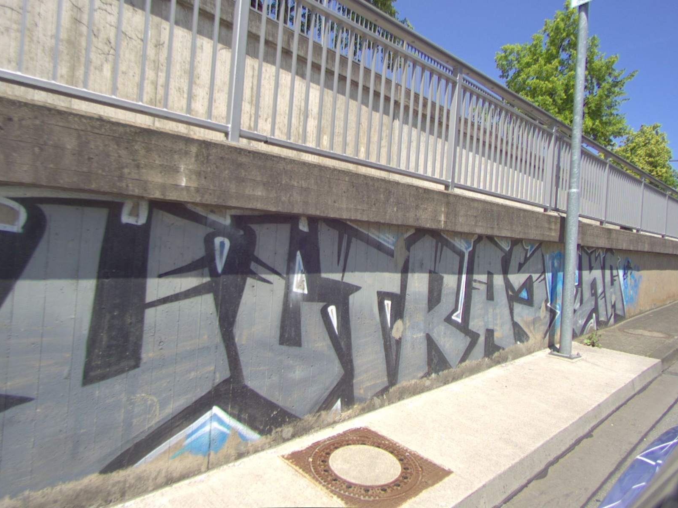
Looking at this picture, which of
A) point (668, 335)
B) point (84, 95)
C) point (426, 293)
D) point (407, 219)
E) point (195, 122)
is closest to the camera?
point (84, 95)

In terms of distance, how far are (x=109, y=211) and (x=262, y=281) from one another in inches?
39.1

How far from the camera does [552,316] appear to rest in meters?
5.88

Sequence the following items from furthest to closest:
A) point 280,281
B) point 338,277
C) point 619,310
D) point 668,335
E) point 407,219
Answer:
point 619,310, point 668,335, point 407,219, point 338,277, point 280,281

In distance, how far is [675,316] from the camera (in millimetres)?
8915

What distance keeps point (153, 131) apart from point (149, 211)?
395mm

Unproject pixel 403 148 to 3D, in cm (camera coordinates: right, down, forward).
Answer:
(54, -87, 363)

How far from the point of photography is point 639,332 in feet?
23.1

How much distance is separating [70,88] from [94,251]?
29.9 inches

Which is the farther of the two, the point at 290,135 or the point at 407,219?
the point at 407,219

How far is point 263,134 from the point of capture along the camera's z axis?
8.83 ft

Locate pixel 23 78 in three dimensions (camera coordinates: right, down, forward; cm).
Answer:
(-141, -76, 179)

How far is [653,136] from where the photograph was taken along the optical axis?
102 feet

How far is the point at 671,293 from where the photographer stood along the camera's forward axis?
1096cm

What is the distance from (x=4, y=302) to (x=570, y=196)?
6758mm

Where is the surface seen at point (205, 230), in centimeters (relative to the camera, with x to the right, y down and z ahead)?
(-77, -13, 238)

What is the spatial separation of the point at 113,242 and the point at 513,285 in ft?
14.5

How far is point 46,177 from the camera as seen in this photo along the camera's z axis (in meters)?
1.73

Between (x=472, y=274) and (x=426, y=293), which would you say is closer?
(x=426, y=293)

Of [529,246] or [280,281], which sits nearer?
[280,281]

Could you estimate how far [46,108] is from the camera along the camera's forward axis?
171 centimetres

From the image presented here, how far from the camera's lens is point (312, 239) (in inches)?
115

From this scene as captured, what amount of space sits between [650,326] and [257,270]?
7.88 metres
